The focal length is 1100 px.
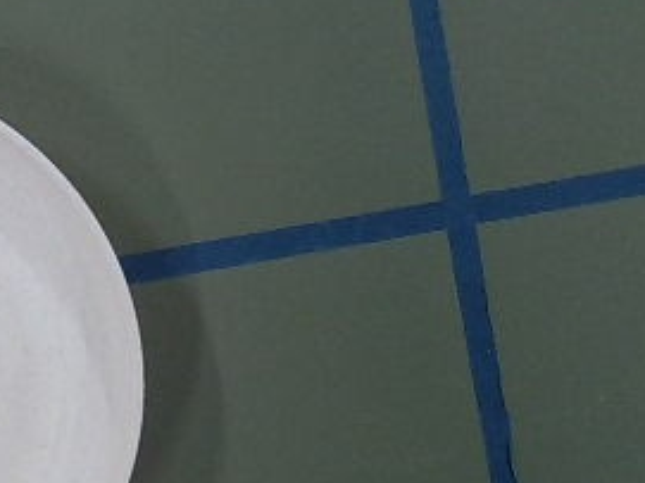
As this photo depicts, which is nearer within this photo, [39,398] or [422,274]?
[39,398]

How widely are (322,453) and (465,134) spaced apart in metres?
0.120

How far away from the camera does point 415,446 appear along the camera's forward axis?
0.384m

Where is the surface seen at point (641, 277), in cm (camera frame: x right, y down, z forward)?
(10.9, 1.3, 40.3)

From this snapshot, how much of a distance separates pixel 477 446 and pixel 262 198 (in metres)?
0.113

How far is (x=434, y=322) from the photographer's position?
389mm

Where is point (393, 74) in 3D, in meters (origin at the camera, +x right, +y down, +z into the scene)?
(0.024, -0.057, 0.394)

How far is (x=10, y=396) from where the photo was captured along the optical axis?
356 mm

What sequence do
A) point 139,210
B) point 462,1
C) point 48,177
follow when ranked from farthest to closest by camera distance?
point 462,1 > point 139,210 > point 48,177

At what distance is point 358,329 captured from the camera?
0.384 meters

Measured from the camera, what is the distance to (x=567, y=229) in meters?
0.400

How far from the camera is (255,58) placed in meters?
0.387

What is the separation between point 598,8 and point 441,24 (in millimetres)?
55

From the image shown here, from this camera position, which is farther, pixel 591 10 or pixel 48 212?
pixel 591 10

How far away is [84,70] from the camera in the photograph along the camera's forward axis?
376mm

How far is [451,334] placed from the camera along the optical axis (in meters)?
0.390

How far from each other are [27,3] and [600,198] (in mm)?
208

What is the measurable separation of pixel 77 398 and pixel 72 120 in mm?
95

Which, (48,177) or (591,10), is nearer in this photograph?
(48,177)

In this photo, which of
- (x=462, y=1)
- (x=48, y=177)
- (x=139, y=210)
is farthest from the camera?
(x=462, y=1)

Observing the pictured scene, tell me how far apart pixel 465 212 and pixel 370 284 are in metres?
0.041

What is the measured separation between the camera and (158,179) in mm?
377

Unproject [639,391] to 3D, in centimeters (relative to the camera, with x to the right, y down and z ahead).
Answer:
(10.9, 5.3, 39.9)
